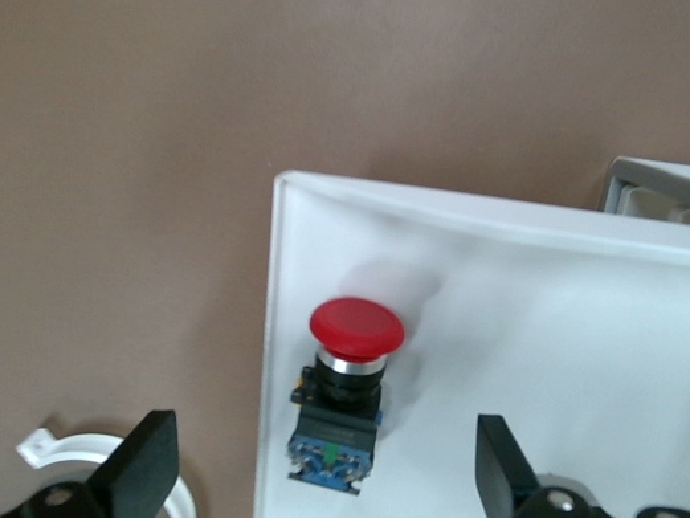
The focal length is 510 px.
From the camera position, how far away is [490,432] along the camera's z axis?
0.134 metres

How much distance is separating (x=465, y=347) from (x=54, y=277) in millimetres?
340

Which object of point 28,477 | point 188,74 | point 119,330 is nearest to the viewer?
point 188,74

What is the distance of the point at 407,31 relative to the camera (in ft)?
1.043

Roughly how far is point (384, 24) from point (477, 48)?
0.061 meters

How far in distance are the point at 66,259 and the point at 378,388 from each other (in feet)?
0.993

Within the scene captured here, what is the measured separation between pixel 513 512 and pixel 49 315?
0.417m

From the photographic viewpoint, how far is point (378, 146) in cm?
34.4

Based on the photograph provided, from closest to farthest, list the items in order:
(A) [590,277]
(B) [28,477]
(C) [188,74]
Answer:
(A) [590,277]
(C) [188,74]
(B) [28,477]

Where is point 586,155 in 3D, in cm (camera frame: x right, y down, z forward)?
(15.8, -6.8, 32.7)

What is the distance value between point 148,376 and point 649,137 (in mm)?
414

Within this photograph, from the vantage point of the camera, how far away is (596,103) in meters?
0.316

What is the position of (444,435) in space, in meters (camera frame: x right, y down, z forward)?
(0.047, 0.083, 0.241)

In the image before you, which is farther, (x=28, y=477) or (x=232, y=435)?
(x=28, y=477)

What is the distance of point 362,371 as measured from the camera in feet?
0.669

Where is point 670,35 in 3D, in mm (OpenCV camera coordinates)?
(199, -137, 298)

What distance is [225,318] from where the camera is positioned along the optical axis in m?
0.403

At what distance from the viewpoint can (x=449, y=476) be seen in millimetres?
250

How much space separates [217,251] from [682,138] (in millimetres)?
327

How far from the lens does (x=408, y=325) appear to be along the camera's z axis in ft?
0.733

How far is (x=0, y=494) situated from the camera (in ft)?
1.628

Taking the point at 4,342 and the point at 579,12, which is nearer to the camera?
the point at 579,12

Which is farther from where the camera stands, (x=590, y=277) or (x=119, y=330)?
(x=119, y=330)
